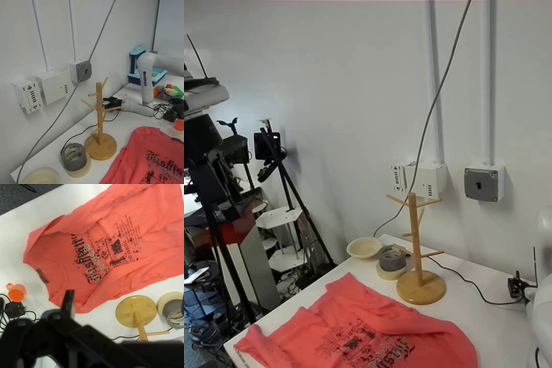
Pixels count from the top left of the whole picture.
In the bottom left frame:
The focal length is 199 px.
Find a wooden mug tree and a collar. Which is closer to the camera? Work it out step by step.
Wooden mug tree: at (136, 308), depth ≈ 78.9 cm
Collar: at (62, 274), depth ≈ 71.2 cm
Depths: 71.2 < 78.9
Closer to the camera: collar
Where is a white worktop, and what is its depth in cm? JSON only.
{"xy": [34, 215], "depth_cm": 61.8}
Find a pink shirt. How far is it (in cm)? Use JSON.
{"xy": [110, 244], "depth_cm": 66.4}
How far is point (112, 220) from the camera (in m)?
0.623
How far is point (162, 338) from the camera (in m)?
0.897
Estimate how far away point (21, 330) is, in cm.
10.1
